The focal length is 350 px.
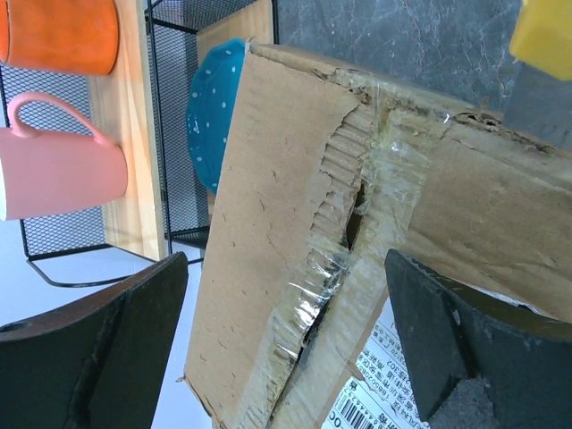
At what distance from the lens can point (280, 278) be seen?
0.19 metres

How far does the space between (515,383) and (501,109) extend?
26.1 centimetres

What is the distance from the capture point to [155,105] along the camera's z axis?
32.3 cm

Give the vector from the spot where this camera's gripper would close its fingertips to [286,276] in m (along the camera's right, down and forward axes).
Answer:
(-0.001, 0.013, 0.037)

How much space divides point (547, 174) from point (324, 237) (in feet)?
0.29

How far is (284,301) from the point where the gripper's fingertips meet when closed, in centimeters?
4.9

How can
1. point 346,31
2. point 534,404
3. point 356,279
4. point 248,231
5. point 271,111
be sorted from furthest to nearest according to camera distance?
point 346,31 → point 248,231 → point 271,111 → point 356,279 → point 534,404

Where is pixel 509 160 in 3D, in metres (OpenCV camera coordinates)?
(0.068, -0.017, 0.108)

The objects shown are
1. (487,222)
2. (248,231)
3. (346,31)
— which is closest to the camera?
(487,222)

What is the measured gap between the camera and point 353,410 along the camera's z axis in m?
0.16

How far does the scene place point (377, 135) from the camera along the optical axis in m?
0.14

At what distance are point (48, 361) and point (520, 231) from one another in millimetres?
127

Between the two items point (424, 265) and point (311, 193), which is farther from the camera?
point (311, 193)

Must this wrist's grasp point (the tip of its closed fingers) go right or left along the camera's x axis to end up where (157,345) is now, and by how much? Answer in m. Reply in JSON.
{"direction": "left", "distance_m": 0.043}

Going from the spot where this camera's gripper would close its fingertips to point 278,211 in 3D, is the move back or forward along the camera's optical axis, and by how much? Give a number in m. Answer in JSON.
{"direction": "forward", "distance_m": 0.034}

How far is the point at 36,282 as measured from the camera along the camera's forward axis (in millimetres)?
464

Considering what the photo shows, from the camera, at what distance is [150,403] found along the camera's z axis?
11.1cm

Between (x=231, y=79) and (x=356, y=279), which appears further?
(x=231, y=79)

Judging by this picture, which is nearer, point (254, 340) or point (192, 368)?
point (254, 340)

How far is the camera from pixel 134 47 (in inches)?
12.40

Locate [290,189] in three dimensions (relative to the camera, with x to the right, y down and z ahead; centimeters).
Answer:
(0.0, -1.3, 17.5)

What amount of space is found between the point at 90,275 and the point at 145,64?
0.34m

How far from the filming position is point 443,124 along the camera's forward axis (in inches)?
4.75

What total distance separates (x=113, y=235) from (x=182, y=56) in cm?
29.7

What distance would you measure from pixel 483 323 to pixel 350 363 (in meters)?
0.10

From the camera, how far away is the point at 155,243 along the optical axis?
0.34 meters

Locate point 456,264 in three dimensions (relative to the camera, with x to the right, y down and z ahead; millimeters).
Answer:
(58, 17, 124)
